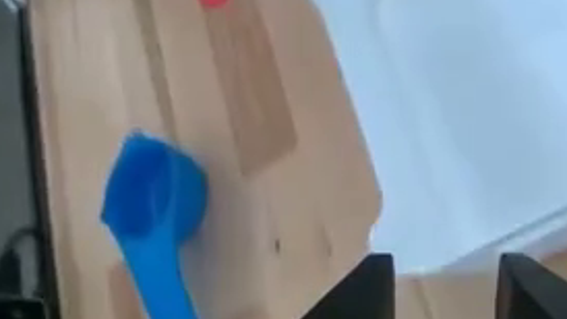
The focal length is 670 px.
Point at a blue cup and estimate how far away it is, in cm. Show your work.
Position in the image: (156, 195)
Edge pixels: (150, 317), (156, 139)
Apparent span = sqrt((156 - 150)^2 + (317 - 139)^2) = 178 px
True span ≈ 10.6 cm
Depth = focal length * true span / apparent span = 670 * 10.6 / 178 = 39.9 cm
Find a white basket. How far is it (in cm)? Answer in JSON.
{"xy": [528, 50], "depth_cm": 31.5}
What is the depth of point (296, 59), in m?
0.407
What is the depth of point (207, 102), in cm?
44.1
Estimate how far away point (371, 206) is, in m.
0.348
